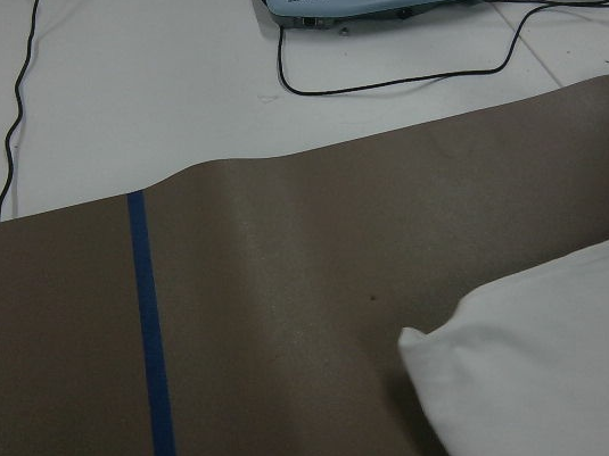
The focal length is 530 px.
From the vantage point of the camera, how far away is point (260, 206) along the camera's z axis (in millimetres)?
330

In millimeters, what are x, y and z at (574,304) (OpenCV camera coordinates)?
(146, 41, 283)

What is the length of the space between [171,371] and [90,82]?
40.4cm

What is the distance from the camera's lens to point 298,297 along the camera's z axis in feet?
0.965

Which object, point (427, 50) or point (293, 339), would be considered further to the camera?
point (427, 50)

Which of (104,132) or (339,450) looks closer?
(339,450)

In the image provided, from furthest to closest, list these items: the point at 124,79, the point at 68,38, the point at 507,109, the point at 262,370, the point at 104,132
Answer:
the point at 68,38 > the point at 124,79 > the point at 104,132 > the point at 507,109 > the point at 262,370

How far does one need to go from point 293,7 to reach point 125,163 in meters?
0.249

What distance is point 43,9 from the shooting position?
0.645 metres

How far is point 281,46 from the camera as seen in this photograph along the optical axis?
0.585 m

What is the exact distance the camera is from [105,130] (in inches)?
20.68

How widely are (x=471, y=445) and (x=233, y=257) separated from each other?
15.9 cm

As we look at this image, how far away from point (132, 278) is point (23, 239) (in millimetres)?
77

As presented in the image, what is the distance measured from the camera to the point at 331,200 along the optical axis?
330 mm

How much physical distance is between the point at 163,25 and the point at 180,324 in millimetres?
447

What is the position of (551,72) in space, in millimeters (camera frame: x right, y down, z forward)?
(259, -163, 543)

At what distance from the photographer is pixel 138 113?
1.761 ft

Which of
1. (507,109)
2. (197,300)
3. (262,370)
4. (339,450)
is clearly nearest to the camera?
(339,450)

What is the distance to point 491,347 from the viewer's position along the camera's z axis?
272 millimetres

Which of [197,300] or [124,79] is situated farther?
[124,79]

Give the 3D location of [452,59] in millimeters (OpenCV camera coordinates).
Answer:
(159, -181, 561)

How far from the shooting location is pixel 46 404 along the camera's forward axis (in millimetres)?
268

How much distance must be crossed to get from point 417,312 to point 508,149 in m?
0.137
